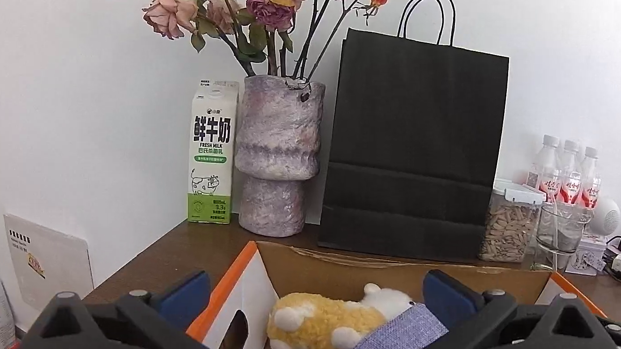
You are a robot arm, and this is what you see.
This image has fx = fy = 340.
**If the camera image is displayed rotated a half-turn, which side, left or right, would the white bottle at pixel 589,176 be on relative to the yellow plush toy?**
left

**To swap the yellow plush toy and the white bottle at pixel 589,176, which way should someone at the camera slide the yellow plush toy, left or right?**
right

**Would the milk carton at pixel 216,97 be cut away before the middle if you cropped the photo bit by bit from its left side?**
yes

